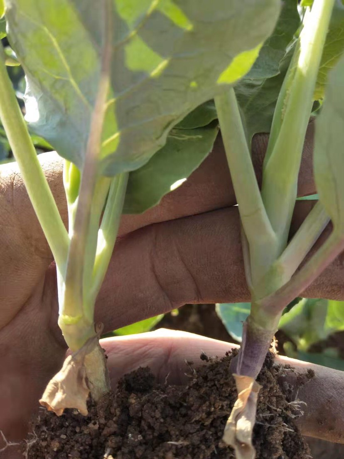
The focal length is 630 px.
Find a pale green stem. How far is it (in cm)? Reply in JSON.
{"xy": [243, 173], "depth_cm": 14.3}
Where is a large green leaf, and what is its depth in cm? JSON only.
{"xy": [168, 166], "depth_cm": 15.1}
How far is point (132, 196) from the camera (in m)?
0.156
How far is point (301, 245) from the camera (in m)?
0.146
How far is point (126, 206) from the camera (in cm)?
15.7
